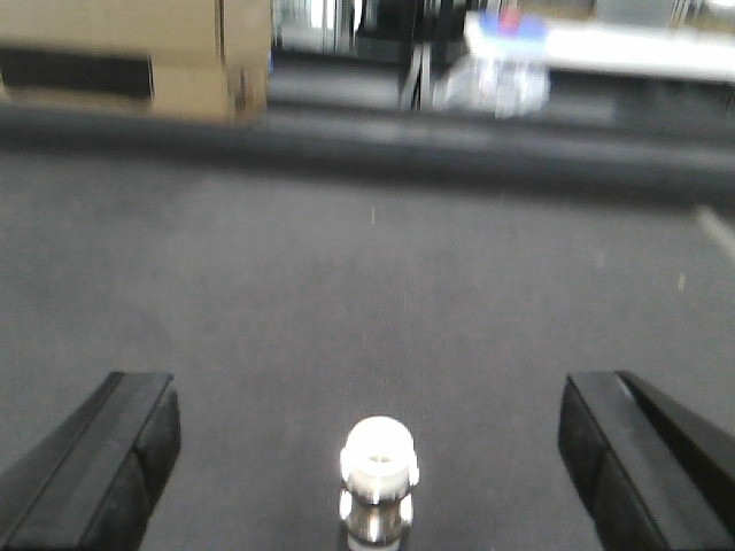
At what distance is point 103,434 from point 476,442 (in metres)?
0.45

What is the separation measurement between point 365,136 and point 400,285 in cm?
31.1

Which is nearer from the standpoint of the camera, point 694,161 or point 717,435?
point 717,435

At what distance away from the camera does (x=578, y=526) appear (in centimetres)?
43.2

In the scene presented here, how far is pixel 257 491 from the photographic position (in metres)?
0.44

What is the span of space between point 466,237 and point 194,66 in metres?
0.47

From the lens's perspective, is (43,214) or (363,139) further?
(363,139)

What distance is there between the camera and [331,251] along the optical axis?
0.73 meters

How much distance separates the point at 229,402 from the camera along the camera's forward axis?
514 millimetres

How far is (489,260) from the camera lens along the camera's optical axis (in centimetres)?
73.7

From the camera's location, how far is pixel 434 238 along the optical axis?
773mm

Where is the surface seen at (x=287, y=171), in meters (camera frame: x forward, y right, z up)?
(0.897, -0.126, 0.135)

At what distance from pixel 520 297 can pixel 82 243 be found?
535 mm

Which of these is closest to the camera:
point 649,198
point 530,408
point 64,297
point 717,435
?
point 717,435

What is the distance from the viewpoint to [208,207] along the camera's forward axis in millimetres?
797

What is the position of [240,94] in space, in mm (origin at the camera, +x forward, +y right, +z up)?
(903, -201, 257)

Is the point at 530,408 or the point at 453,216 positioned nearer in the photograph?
the point at 530,408

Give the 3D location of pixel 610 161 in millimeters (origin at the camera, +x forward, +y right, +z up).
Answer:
(876, 370, 146)

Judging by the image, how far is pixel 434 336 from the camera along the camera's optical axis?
0.61 meters

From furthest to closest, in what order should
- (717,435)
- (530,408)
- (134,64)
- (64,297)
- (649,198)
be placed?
(649,198) → (134,64) → (64,297) → (530,408) → (717,435)

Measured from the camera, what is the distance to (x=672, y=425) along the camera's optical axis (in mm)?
89

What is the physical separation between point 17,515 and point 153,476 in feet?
0.09

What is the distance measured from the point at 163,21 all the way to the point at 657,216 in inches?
30.66
